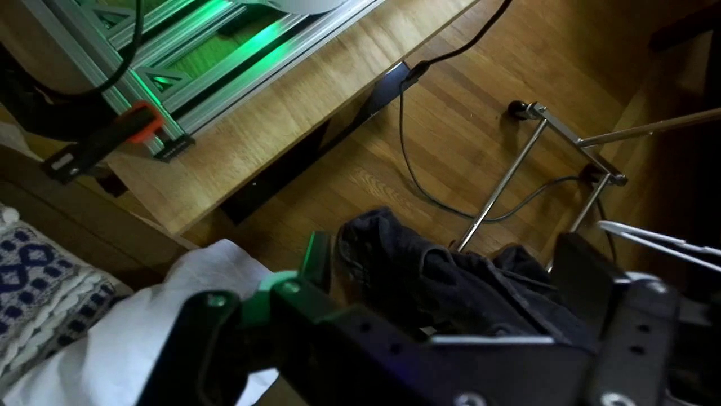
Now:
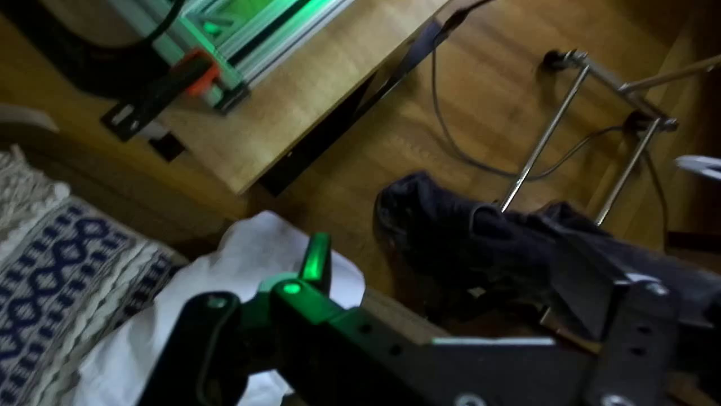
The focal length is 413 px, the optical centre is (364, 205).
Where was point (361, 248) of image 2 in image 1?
hidden
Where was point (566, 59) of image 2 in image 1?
[527, 111]
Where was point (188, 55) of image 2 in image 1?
[133, 108]
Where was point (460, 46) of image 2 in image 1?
[429, 89]
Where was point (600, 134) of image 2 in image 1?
[557, 183]
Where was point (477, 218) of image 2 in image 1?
[427, 260]
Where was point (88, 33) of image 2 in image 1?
[42, 79]
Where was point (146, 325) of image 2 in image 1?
[77, 356]
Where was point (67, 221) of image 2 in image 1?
[12, 247]
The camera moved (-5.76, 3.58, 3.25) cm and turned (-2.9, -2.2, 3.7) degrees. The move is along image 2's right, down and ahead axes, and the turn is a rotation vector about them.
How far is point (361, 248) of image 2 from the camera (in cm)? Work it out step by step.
In image 1: hidden, so can't triangulate
Estimated depth ≈ 114.9 cm
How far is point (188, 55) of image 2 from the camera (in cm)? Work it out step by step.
In image 1: (133, 108)
Lens distortion: small
Without the rotation = (133, 108) rotated by (2.9, 2.2, -3.7) degrees = (144, 103)
Disparity in y = 103 - 55 = 48 px
Pixels from centre = 103 - 205 = -102 px
Depth = (focal length · move down - pixels from centre · move ahead) / disparity = (413 · 3.58 - (-102) · 3.25) / 48 = (1478.54 - (-331.5)) / 48 = 1810.04 / 48 = 37.7 cm
